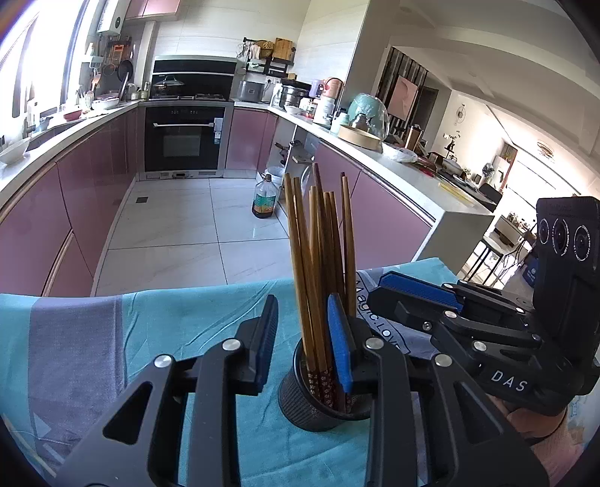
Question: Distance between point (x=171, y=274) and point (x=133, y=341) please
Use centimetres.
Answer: 110.1cm

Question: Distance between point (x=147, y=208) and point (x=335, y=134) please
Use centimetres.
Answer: 149.2cm

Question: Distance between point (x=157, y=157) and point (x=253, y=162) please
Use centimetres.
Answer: 99.0cm

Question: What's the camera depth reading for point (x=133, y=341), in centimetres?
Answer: 19.9cm

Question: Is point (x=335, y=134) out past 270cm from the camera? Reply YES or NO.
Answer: NO

